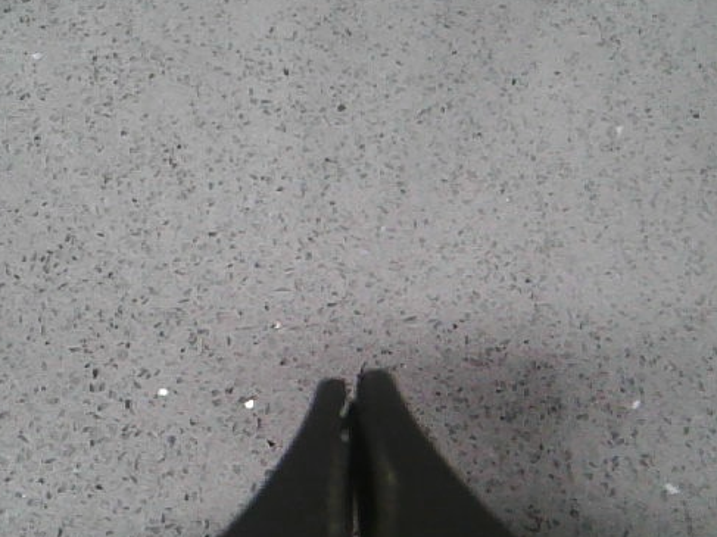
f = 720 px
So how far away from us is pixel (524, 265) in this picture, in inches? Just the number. 10.5
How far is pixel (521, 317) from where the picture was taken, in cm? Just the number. 25.9
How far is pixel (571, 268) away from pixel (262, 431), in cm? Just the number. 12.5
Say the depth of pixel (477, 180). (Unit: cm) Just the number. 27.6
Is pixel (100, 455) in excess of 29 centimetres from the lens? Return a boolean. False
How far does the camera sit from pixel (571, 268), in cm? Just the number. 26.8
